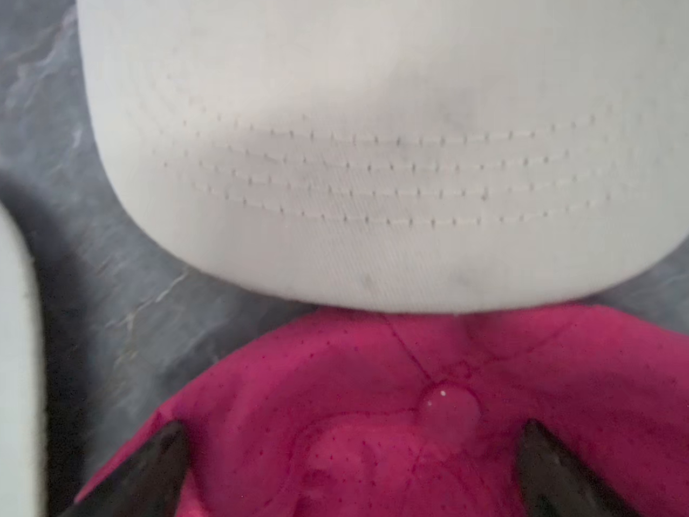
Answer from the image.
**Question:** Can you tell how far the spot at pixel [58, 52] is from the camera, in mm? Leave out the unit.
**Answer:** 104

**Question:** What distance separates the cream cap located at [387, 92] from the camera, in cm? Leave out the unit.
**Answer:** 8.4

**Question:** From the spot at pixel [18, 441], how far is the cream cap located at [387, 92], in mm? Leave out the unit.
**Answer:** 137

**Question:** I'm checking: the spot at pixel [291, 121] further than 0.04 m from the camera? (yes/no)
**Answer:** yes

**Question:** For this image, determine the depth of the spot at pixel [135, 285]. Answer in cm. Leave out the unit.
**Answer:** 11.0

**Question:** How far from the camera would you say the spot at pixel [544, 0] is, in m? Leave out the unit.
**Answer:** 0.080

